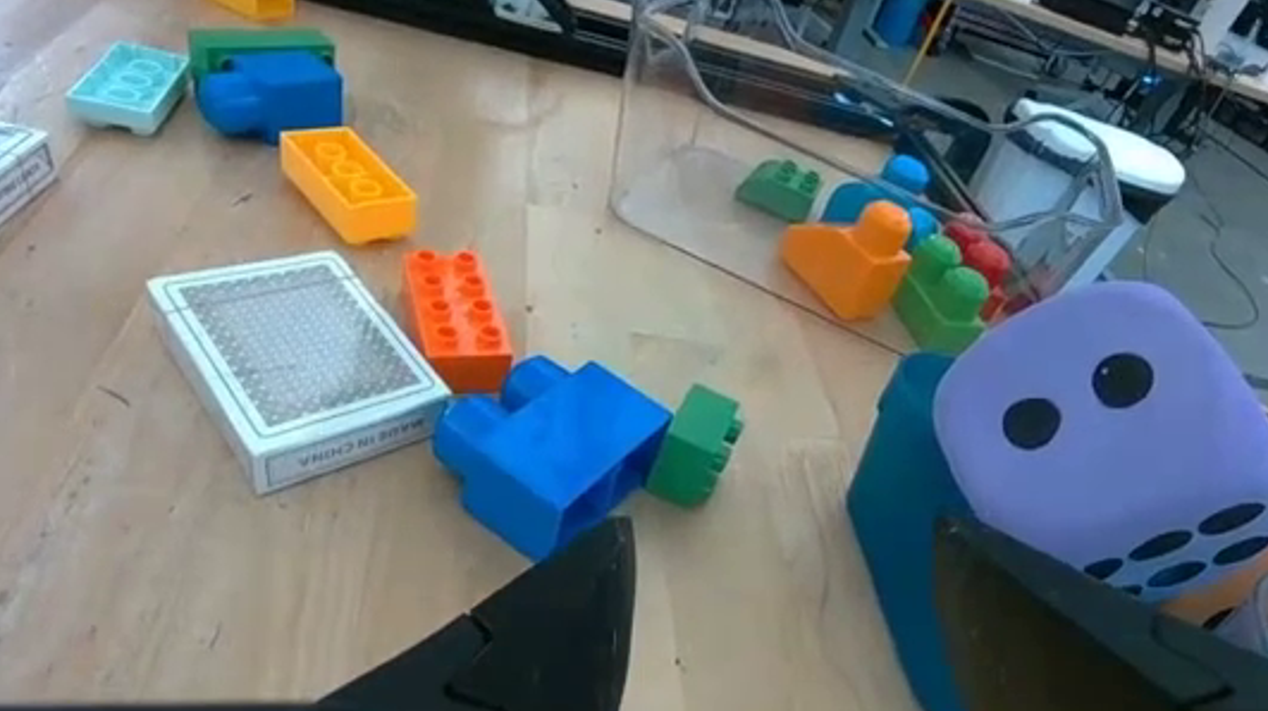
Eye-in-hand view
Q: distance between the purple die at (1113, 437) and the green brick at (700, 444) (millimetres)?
129 mm
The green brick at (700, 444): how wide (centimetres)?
2.3 cm
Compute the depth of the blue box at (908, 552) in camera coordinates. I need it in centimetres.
25.8 cm
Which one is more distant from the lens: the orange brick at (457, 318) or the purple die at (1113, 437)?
the orange brick
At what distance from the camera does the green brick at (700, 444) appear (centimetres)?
27.0 cm
